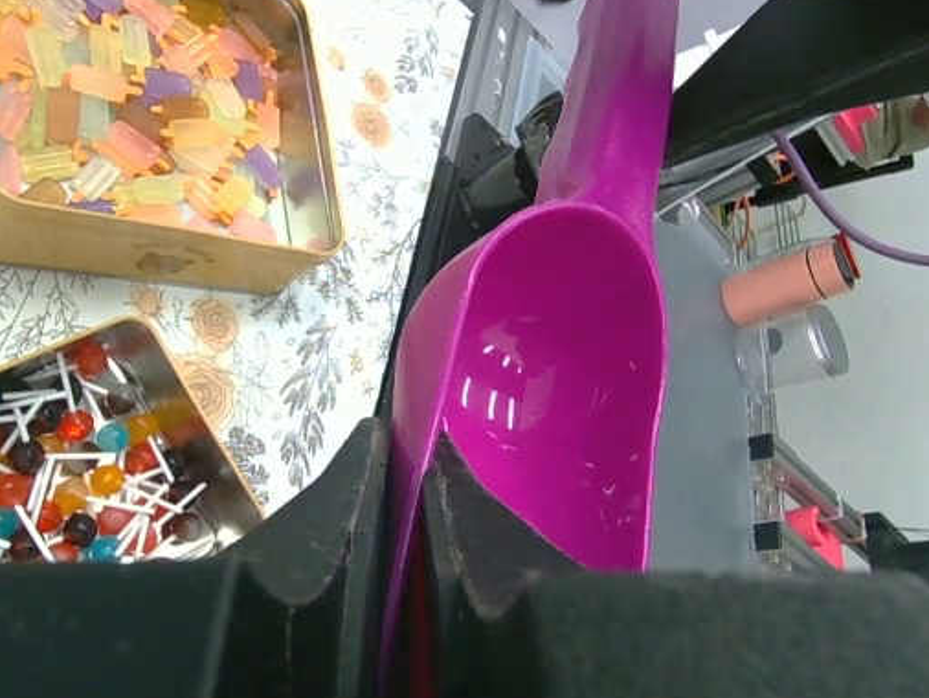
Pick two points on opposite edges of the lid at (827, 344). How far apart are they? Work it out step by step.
Physical span ≈ 8.5 cm
Opposite edges: (813, 308), (840, 376)
Apparent span = √((840 − 813)² + (376 − 308)²) = 73 px
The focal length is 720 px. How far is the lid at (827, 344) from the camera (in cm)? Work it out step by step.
Depth = focal length × physical span / apparent span = 720 × 8.5 / 73 = 83.8 cm
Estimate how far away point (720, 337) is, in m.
0.86
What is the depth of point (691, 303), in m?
0.82
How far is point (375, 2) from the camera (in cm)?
58.4
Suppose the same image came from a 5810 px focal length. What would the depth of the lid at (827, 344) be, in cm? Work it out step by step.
Depth = focal length × physical span / apparent span = 5810 × 8.5 / 73 = 676.5 cm
